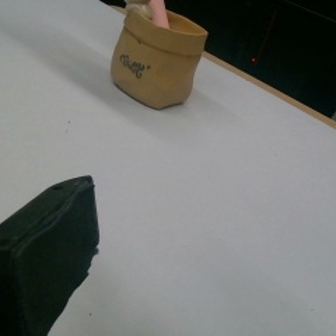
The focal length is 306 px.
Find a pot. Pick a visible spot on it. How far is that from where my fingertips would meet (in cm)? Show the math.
Where the fingertips would meet: pixel (233, 185), depth ≈ 11.2 cm
Pot: pixel (156, 59), depth ≈ 27.1 cm
Forward = object depth - fingertip depth = 27.1 - 11.2 = 15.9 cm
Right of the fingertips ≈ -5.6 cm
Down from the fingertips ≈ -10.3 cm
Distance = √(forward² + right² + down²) = √(15.9² + (-5.6)² + (-10.3)²) = 19.8 cm
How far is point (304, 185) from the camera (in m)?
0.27
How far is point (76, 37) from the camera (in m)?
0.39
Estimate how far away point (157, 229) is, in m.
0.18
